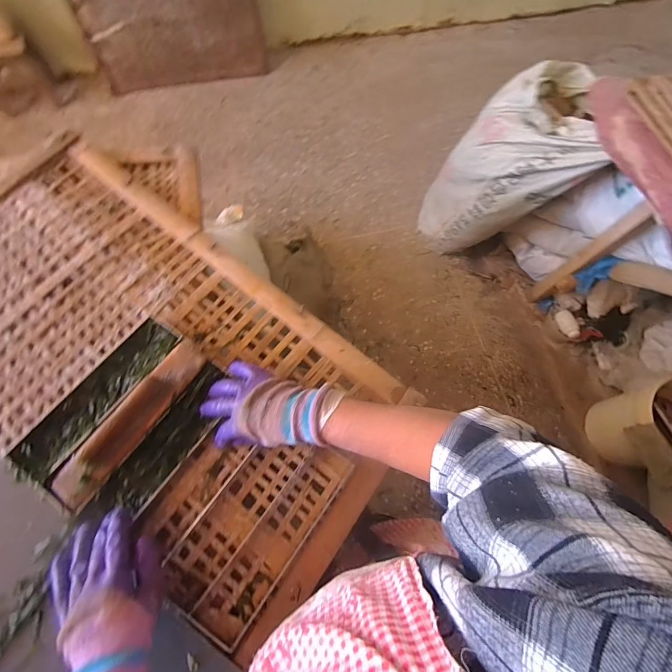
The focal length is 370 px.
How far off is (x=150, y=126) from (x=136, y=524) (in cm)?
207.0

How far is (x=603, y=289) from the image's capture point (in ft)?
4.804

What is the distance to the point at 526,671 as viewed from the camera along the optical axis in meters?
0.154

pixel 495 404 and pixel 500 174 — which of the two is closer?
pixel 500 174

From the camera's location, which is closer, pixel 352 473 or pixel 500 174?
pixel 352 473

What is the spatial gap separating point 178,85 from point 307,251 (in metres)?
1.289

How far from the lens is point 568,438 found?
1489 mm

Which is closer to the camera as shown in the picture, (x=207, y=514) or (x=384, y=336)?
(x=207, y=514)

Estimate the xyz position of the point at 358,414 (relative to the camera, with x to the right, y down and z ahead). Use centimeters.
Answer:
(2.5, 8.6, 40.3)

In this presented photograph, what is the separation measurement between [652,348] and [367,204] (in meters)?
1.410

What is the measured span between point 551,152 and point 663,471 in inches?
42.04

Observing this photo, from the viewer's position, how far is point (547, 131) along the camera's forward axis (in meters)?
1.156

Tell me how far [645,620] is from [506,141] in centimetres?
143.6

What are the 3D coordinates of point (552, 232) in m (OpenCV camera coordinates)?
(0.928, -0.442, 1.582)

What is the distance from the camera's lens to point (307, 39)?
2128 mm

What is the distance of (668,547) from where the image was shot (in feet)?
0.603

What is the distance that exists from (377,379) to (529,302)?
144.9cm

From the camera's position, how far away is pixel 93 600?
0.358 metres

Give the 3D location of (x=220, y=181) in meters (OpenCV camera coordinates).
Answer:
(-0.550, -0.733, 1.753)

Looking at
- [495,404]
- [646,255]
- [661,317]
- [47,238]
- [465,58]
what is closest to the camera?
[47,238]

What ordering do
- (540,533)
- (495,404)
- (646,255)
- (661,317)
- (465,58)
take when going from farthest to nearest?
(465,58) > (661,317) > (495,404) > (646,255) > (540,533)

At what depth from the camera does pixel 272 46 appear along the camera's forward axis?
2017 mm

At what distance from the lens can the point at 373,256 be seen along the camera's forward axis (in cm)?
170.9
